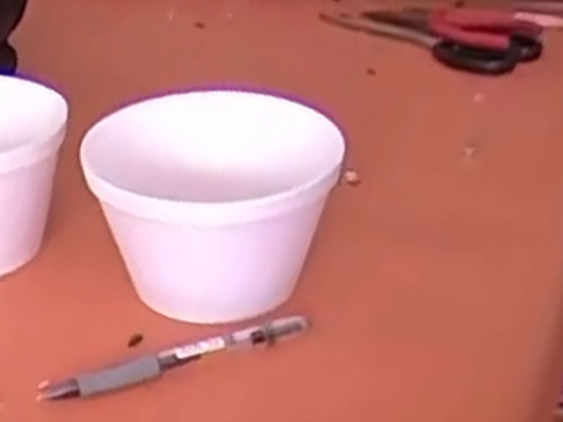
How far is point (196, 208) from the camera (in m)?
0.476
